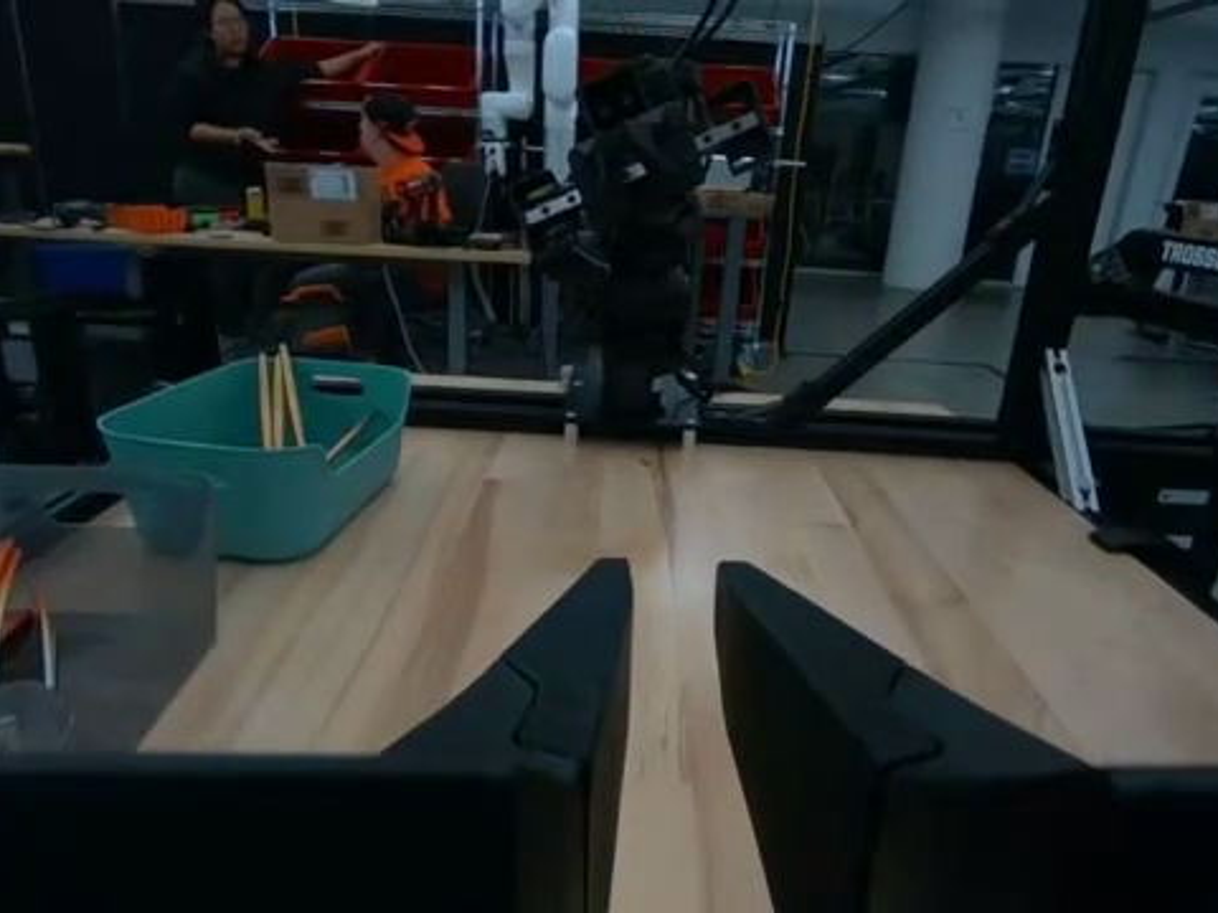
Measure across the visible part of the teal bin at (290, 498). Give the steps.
Actual span: about 18.5 cm
Edge pixels: (112, 460), (397, 460)
Apparent span = 397 - 112 = 285 px
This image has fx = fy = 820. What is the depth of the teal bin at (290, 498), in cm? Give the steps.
Depth = focal length * actual span / apparent span = 820 * 18.5 / 285 = 53.2 cm
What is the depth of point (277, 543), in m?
0.495
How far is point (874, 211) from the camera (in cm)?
528.9
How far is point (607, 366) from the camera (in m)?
0.741
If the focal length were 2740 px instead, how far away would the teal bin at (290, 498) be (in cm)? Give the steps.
Depth = focal length * actual span / apparent span = 2740 * 18.5 / 285 = 177.9 cm
